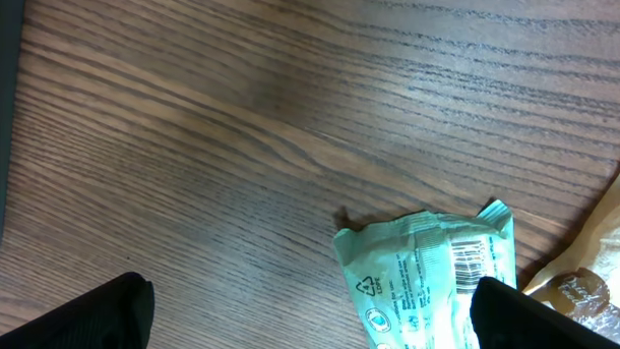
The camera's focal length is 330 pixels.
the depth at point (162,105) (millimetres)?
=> 161 millimetres
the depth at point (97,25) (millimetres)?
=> 153 millimetres
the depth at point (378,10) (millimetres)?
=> 140 millimetres
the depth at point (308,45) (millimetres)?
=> 146 millimetres
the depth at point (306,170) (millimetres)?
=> 162 millimetres
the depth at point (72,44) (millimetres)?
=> 157 millimetres
